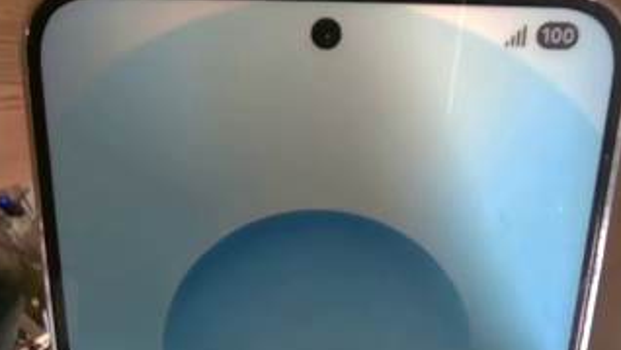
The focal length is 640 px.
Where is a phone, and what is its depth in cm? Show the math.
Pixel: (327, 147)
Edges: (50, 288), (593, 296)
Size in the image = sqrt((593 - 50)**2 + (296 - 288)**2) = 543 px
True size ~ 6.8 cm
Distance = focal length * true size / size in the image = 640 * 6.8 / 543 = 8.0 cm
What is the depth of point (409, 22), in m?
0.07
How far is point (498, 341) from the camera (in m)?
0.08
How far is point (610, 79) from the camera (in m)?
0.07
